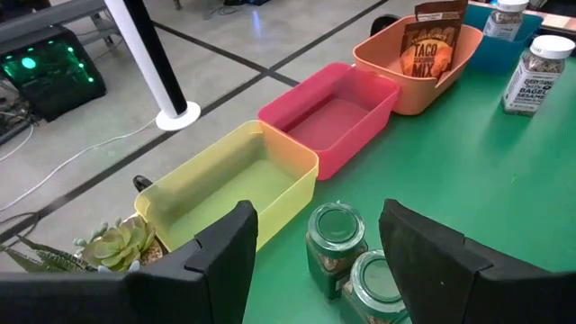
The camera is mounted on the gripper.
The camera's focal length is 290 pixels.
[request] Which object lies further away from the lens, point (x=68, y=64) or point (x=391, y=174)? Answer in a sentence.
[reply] Of point (x=68, y=64) and point (x=391, y=174), the camera is farther from point (x=68, y=64).
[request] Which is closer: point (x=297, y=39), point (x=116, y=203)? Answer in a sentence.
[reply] In this photo, of point (x=297, y=39) and point (x=116, y=203), the one closer to the camera is point (x=116, y=203).
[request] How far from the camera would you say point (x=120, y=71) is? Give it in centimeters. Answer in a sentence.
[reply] Point (x=120, y=71) has a depth from the camera of 256 centimeters.
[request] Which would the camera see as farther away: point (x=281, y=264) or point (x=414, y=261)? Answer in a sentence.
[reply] Of point (x=281, y=264) and point (x=414, y=261), the more distant from the viewpoint is point (x=281, y=264).
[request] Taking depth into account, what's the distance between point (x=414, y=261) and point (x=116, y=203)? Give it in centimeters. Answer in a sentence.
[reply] Point (x=116, y=203) lies at a distance from point (x=414, y=261) of about 173 centimeters.
